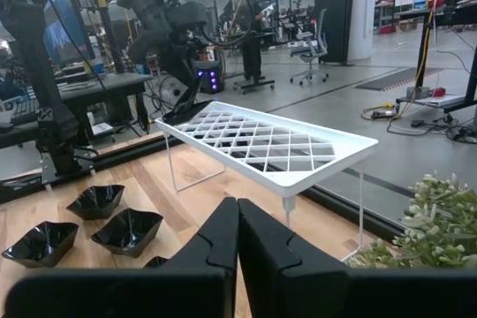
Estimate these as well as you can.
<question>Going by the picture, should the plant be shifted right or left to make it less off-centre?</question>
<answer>left</answer>
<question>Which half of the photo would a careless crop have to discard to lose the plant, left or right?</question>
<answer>right</answer>
